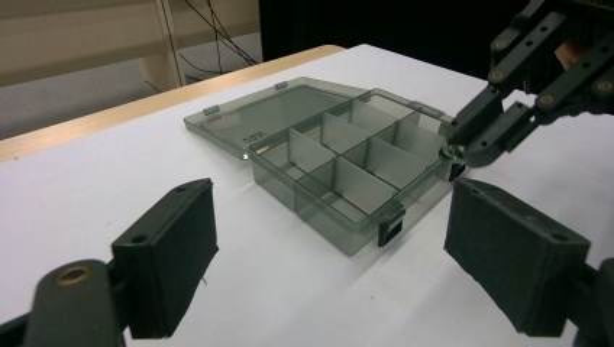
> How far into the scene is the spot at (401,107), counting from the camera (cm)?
Roughly 36.4cm.
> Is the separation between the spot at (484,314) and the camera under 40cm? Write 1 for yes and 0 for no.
1
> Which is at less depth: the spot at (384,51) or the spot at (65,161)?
The spot at (65,161).
